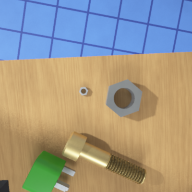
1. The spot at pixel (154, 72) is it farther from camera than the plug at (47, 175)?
yep
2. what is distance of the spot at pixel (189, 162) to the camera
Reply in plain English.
Measured from the camera, the spot at pixel (189, 162) is 24.4 cm away.
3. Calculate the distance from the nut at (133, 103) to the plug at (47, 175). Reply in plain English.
distance from the nut at (133, 103) to the plug at (47, 175) is roughly 12.5 cm
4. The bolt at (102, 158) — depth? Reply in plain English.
The distance from the camera to the bolt at (102, 158) is 21.9 cm.
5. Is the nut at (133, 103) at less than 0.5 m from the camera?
yep
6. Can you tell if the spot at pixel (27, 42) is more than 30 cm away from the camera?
nope
